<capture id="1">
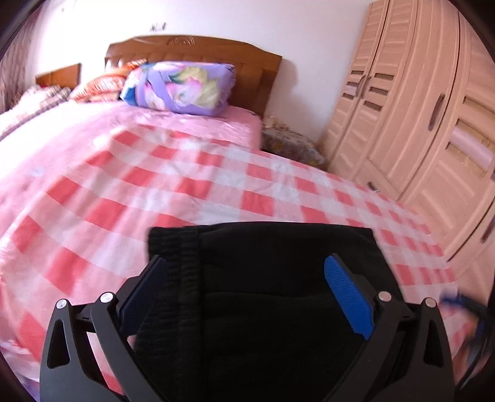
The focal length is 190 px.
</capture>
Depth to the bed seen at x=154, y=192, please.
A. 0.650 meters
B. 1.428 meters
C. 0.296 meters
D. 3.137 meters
C
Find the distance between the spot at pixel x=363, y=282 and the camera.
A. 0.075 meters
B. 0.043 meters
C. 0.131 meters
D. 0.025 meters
A
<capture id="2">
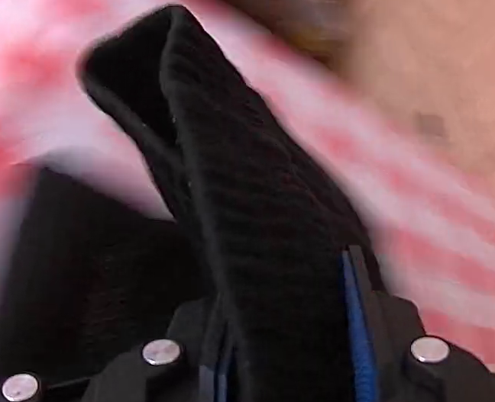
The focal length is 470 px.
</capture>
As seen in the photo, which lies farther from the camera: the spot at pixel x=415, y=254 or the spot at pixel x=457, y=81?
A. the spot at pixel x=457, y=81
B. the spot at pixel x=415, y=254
A
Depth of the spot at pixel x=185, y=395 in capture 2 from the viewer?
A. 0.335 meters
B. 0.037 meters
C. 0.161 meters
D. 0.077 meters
D
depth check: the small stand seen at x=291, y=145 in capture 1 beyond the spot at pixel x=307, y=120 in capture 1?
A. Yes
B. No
B
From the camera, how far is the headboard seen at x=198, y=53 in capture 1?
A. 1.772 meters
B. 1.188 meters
B
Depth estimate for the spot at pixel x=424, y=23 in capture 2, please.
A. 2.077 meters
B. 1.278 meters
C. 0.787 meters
B
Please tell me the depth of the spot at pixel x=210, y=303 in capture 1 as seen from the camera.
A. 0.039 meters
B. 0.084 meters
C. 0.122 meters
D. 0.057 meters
C
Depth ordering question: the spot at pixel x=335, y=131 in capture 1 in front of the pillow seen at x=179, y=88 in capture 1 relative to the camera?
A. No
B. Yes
A
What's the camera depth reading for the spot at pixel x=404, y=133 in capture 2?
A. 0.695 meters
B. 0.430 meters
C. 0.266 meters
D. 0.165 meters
A
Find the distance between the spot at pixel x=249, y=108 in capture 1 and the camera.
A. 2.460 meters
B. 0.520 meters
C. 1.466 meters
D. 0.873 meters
C
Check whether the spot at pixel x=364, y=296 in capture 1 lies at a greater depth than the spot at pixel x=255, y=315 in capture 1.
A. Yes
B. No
B
